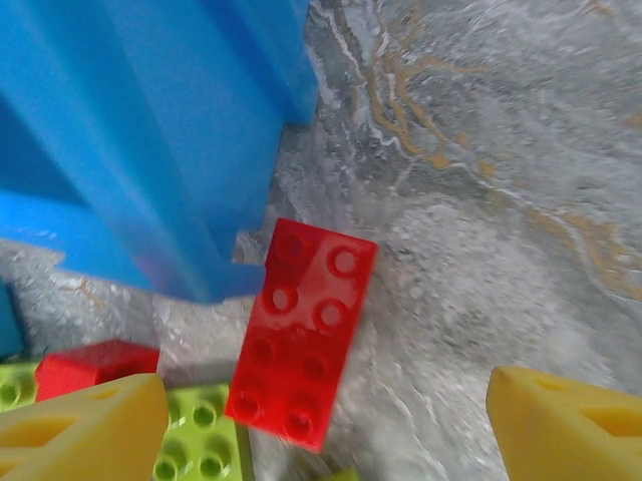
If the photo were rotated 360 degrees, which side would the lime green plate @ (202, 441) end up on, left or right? left
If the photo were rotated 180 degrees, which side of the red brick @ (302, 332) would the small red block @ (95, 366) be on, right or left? right
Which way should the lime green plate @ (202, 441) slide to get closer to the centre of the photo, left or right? right
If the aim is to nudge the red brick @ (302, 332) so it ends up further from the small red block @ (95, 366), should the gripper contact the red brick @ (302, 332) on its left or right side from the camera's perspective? left
